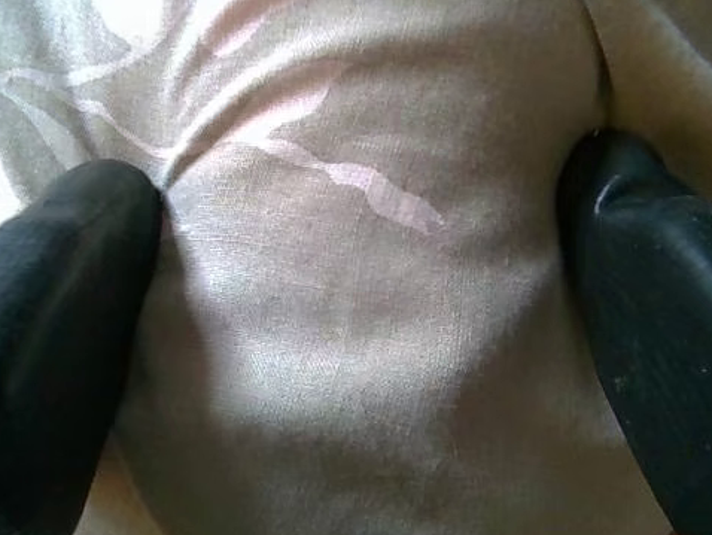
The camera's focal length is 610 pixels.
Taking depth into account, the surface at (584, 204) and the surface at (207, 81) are 0.056 meters apart.
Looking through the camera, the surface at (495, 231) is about 0.083 meters away.
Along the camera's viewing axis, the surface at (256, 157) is 0.085 meters out.
